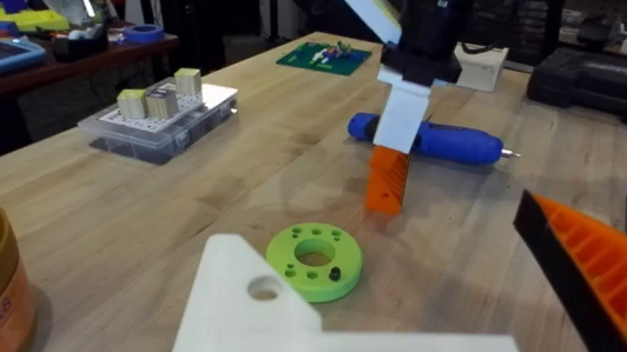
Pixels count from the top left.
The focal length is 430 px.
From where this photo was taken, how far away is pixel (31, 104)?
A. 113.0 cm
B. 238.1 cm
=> B.
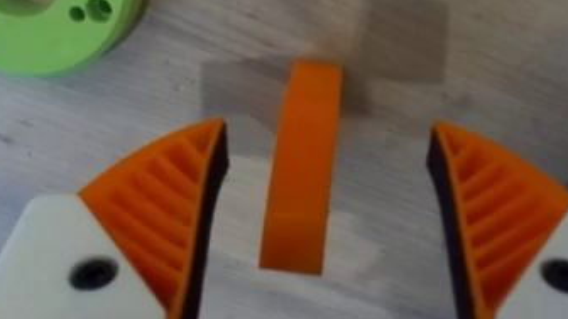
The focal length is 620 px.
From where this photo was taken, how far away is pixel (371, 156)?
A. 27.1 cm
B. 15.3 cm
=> A.
